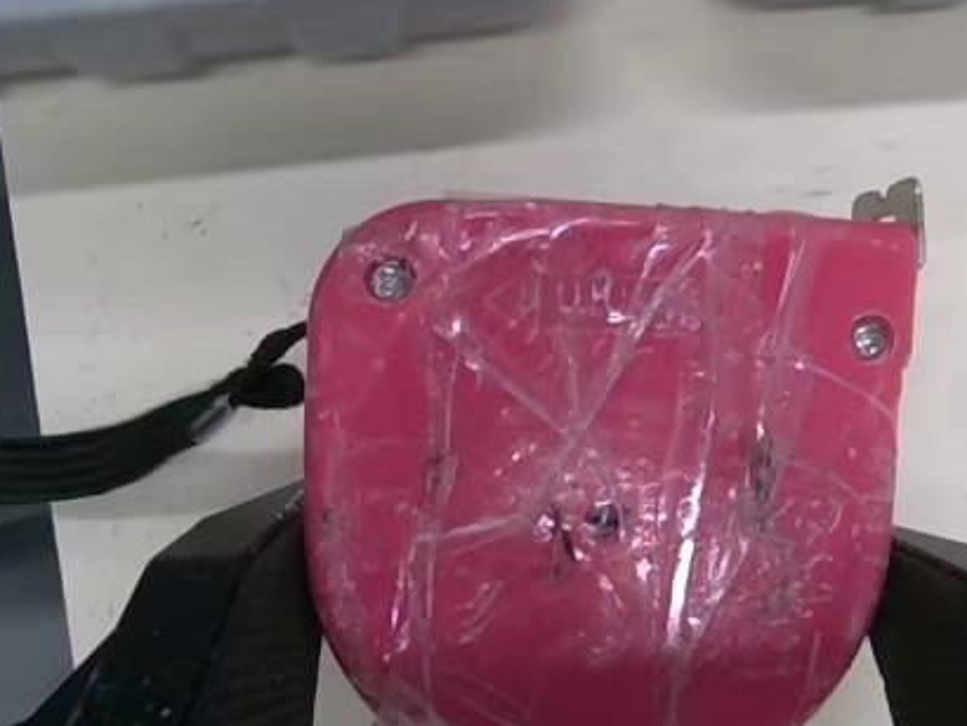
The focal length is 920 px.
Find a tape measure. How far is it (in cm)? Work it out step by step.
Position in the image: (602, 489)
Edges: (308, 485), (892, 515)
Size in pixels = sqrt((892 - 308)^2 + (515 - 485)^2) = 585 px
Real size: about 5.5 cm
Distance = focal length * real size / size in pixels = 920 * 5.5 / 585 = 8.6 cm
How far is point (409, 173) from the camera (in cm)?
11.6
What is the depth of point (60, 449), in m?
0.11
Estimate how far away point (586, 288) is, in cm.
8.5
